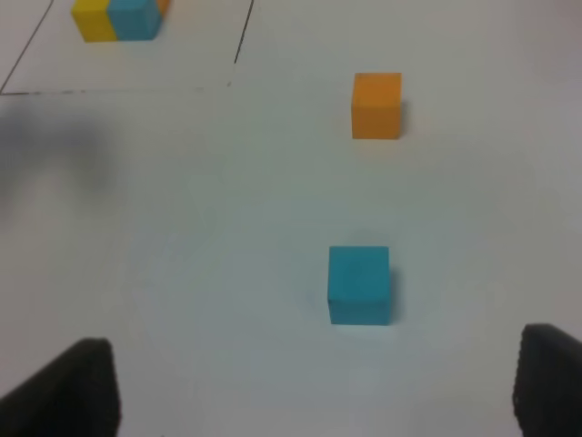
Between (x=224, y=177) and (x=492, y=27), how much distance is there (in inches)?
12.79

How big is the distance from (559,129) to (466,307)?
0.200 meters

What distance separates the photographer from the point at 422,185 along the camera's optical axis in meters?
0.453

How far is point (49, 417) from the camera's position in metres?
0.091

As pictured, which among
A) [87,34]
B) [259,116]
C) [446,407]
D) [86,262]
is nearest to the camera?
[446,407]

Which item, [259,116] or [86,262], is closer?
[86,262]

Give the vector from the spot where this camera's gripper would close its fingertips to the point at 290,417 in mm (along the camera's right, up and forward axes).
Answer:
(-4, -93, 226)

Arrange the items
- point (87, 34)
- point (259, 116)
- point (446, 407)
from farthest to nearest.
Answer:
point (87, 34), point (259, 116), point (446, 407)

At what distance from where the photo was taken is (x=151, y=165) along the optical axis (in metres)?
0.490

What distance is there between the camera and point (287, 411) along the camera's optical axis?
348mm

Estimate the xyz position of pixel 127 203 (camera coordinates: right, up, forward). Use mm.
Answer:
(-138, 13, 465)

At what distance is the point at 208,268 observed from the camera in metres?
0.419

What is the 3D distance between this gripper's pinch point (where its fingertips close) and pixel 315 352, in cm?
25.8

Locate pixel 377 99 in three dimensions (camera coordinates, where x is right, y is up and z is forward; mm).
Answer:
(70, 99, 459)

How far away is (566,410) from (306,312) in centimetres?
29.4

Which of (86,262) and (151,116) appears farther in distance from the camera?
(151,116)

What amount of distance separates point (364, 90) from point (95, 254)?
0.837ft

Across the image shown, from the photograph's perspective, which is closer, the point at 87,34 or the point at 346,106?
the point at 346,106

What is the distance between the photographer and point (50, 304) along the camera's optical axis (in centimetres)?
40.9

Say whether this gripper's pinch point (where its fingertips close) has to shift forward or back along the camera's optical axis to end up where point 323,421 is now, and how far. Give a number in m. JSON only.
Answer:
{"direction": "forward", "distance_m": 0.224}

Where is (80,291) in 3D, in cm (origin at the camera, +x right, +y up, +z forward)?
(-15.8, -5.4, 41.4)

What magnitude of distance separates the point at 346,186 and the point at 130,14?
30.4cm

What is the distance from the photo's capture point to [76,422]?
0.100 m

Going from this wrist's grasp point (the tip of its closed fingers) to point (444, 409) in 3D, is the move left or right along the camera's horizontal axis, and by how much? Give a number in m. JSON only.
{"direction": "right", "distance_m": 0.090}

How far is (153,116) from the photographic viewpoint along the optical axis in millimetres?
529

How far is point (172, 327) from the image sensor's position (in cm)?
39.1

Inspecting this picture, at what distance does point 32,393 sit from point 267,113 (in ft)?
1.470
